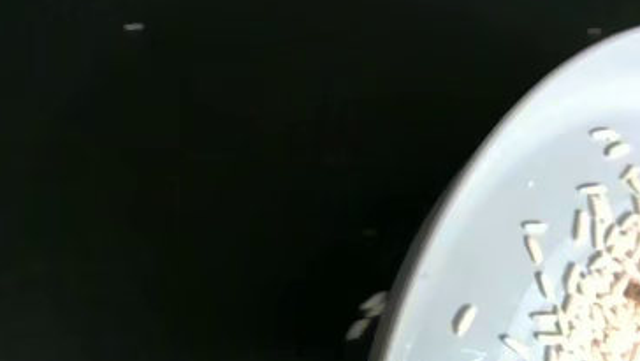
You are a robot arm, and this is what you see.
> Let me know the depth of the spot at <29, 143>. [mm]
150 mm
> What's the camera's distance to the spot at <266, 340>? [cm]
15.3 cm
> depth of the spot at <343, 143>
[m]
0.169 m
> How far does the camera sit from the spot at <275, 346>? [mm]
153 mm
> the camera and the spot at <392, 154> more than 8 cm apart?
yes
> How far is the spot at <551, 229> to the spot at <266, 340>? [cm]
8.0 cm
